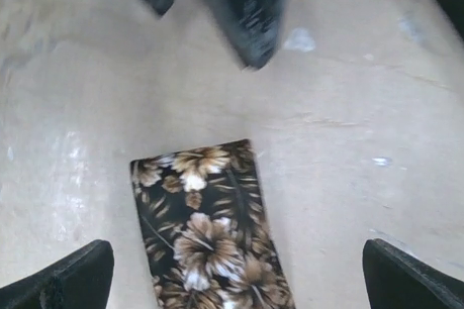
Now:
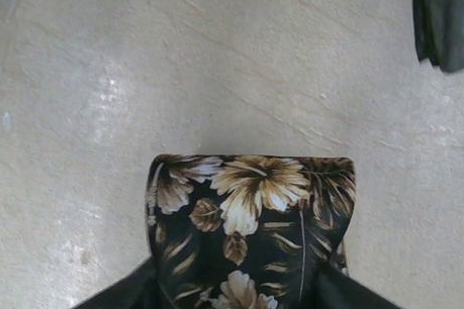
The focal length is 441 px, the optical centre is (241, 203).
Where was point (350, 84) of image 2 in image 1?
[239, 93]
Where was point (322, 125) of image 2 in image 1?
[226, 122]
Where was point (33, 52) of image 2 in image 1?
[24, 105]
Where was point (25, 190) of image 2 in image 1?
[28, 196]
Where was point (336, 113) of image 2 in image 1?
[233, 113]
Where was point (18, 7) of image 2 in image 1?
[10, 79]
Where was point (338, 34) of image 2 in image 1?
[226, 64]
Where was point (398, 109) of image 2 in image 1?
[274, 104]
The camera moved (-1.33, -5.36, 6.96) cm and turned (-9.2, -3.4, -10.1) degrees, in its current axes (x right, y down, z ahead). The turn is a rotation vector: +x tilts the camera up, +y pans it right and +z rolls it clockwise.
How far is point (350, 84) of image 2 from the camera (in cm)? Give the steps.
Same point in image 1: (239, 93)
Lens distortion: small
With the camera's turn undone = (239, 93) rotated by (9.2, 3.4, 10.1) degrees = (293, 18)
Shift in y = 18 - 84 = -66 px
Pixels from centre = 18 - 203 = -185 px
Depth = (focal length · move down - pixels from centre · move ahead) / shift = (441 · (-5.36) - (-185) · 6.96) / (-66) = (-2363.76 - (-1287.6)) / (-66) = -1076.16 / (-66) = 16.3 cm
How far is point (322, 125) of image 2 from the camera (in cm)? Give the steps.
Same point in image 1: (226, 122)
Lens distortion: small
With the camera's turn undone = (226, 122) rotated by (9.2, 3.4, 10.1) degrees = (274, 47)
Shift in y = 47 - 125 = -78 px
Pixels from centre = 47 - 203 = -156 px
Depth = (focal length · move down - pixels from centre · move ahead) / shift = (441 · (-5.36) - (-156) · 6.96) / (-78) = (-2363.76 - (-1085.76)) / (-78) = -1278 / (-78) = 16.4 cm
